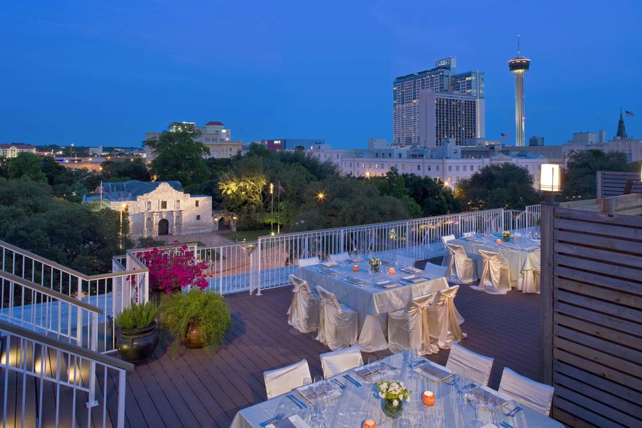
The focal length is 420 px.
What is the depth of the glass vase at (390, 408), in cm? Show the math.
Endpoints: (381, 408), (403, 408)
Actual size ≈ 14.7 cm
Apparent size = 403 - 381 = 22 px
Distance = focal length × actual size / apparent size = 420 × 14.7 / 22 = 280.6 cm
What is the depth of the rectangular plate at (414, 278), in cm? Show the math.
Endpoints: (401, 278), (427, 280)
Actual size ≈ 40.1 cm
Apparent size = √((427 - 401)² + (280 - 278)²) = 26 px
Distance = focal length × actual size / apparent size = 420 × 40.1 / 26 = 647.8 cm
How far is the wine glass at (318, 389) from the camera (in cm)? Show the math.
Endpoints: (315, 378), (314, 404)
Actual size ≈ 20.1 cm
Apparent size = √((315 - 314)² + (404 - 378)²) = 26 px
Distance = focal length × actual size / apparent size = 420 × 20.1 / 26 = 324.7 cm
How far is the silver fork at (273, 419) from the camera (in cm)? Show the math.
Endpoints: (261, 426), (285, 414)
Actual size ≈ 19.0 cm
Apparent size = √((285 - 261)² + (426 - 414)²) = 27 px
Distance = focal length × actual size / apparent size = 420 × 19.0 / 27 = 295.6 cm
